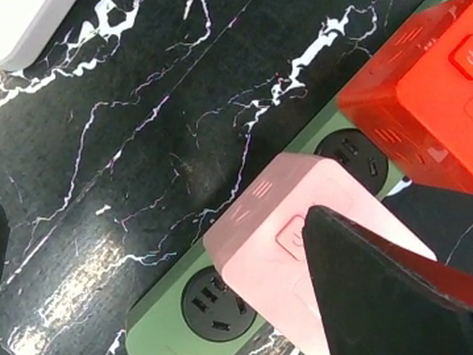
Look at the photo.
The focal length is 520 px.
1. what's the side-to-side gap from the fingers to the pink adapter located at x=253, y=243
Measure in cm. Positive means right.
3.5
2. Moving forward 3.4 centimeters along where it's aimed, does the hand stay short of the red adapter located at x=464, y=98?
yep
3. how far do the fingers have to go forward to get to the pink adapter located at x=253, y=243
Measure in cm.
1.1
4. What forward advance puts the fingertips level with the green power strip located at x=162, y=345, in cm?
0.5
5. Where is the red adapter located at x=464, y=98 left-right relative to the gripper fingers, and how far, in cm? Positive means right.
11.1
